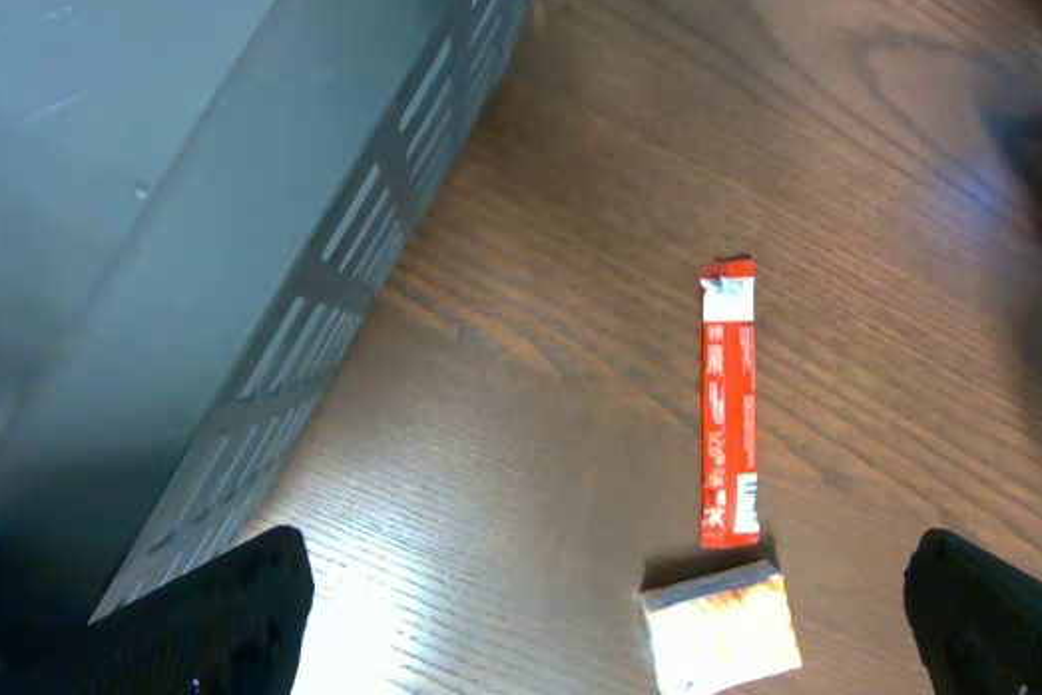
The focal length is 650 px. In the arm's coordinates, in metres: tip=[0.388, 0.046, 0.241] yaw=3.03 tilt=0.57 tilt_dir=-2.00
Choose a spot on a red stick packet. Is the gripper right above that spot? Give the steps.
Red stick packet: pixel (728, 277)
Spot straight below the gripper: (506, 438)
Gap right in the image ≈ 0.120 m
Gap up in the image ≈ 0.088 m
Image right, in the arm's axes = (cos(yaw), sin(yaw)) = (cos(3.03), sin(3.03)) = (-0.994, 0.111)
Image up, in the arm's axes = (-sin(yaw), cos(yaw)) = (-0.111, -0.994)
Move = gap right × image right + gap up × image up = 0.120 × (-0.994, 0.111) + 0.088 × (-0.111, -0.994) = (-0.129, -0.074) m
New position = tip + move = (0.388, 0.046) + (-0.129, -0.074) = (0.259, -0.028) m
Distance to move = √((-0.129)² + (-0.074)²) = 0.149 m
Lined up (within 0.02 m)? 0.149 ≥ 0.02, so no
